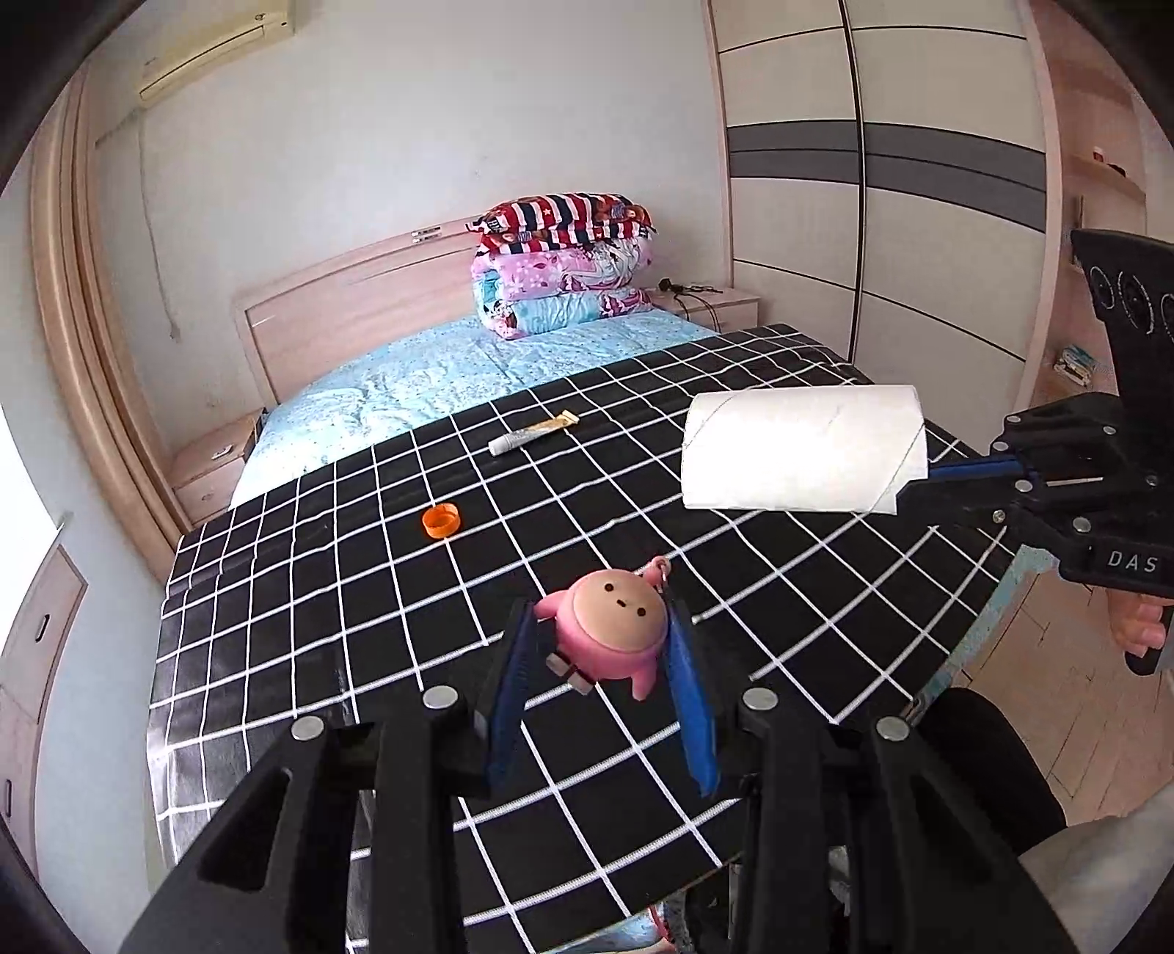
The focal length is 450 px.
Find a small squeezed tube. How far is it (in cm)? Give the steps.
Location: (533, 434)
Endpoints: (488, 450), (577, 415)
Size in pixels = sqrt((577 - 488)^2 + (450 - 415)^2) = 96 px
Real size ≈ 9.7 cm
Depth = focal length * real size / size in pixels = 450 * 9.7 / 96 = 45.5 cm
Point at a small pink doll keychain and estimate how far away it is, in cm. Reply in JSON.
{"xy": [613, 631], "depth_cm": 10.7}
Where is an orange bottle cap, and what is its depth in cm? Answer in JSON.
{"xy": [440, 521], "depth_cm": 34.9}
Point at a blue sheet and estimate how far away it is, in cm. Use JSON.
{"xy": [411, 381], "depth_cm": 133.7}
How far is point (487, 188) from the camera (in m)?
1.507
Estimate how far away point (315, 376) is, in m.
1.604
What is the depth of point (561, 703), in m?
0.232
